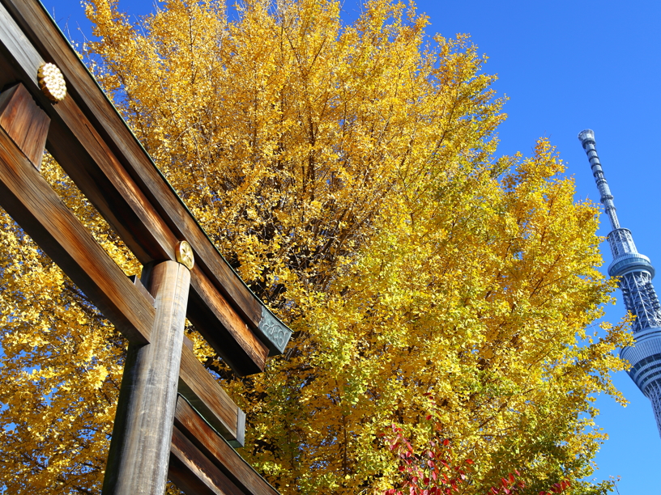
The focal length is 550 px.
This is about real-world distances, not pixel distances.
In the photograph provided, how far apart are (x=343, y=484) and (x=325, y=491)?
0.71 ft

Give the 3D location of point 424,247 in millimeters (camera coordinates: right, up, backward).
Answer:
(1267, -4, -7431)

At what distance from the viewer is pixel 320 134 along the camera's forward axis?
954cm

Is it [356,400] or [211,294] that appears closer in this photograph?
[211,294]

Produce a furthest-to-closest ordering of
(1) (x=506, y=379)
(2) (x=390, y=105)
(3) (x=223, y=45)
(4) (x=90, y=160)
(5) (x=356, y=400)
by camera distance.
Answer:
(3) (x=223, y=45) → (2) (x=390, y=105) → (1) (x=506, y=379) → (5) (x=356, y=400) → (4) (x=90, y=160)

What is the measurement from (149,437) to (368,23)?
11661 mm

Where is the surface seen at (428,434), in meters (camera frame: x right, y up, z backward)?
(1.05, -2.01, -5.98)

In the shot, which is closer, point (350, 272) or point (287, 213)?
point (350, 272)

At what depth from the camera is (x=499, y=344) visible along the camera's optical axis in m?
8.23

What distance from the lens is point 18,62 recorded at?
230 cm

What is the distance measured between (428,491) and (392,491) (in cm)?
41

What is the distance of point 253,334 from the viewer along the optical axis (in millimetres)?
3676

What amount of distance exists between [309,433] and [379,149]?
5.59 m

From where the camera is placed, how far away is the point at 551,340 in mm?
7928

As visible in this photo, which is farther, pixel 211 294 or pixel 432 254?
pixel 432 254

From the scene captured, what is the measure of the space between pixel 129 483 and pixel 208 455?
0.77 meters

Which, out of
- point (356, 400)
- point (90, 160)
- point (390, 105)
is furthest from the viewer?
point (390, 105)

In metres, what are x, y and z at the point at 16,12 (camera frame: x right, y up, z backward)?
(-1.31, 0.99, -2.31)

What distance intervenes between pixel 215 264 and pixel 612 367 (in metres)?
7.83

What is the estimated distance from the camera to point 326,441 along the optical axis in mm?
6853

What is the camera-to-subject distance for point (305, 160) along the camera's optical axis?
10.0 meters

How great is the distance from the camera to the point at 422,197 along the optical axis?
8.99 meters

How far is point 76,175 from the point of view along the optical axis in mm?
2704
